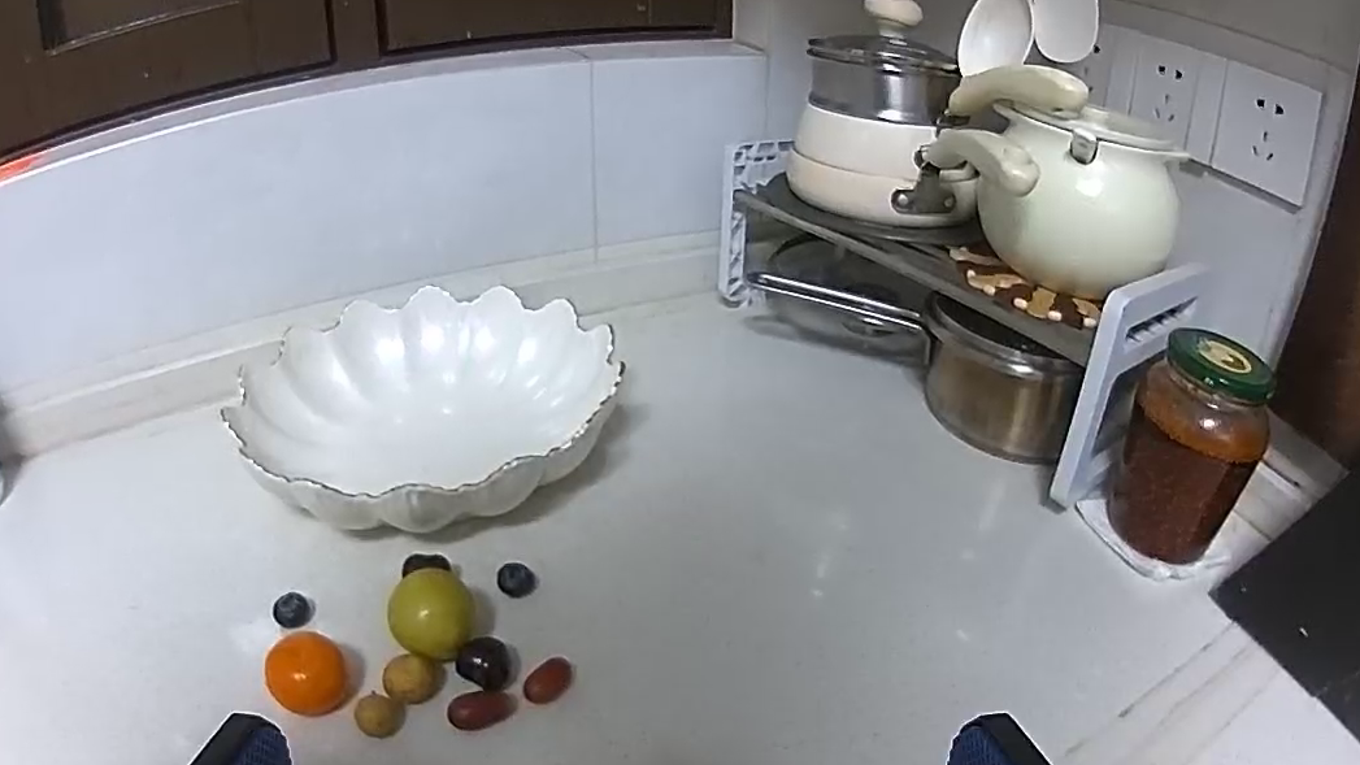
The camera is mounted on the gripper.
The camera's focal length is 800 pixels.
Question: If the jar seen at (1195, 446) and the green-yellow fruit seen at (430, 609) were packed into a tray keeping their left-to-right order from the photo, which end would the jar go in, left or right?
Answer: right

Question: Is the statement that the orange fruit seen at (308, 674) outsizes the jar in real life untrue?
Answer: yes

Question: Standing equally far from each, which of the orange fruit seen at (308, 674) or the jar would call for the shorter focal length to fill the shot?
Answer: the jar

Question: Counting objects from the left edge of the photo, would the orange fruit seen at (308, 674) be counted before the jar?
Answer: yes

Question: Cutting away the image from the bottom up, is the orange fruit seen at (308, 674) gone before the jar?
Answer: yes

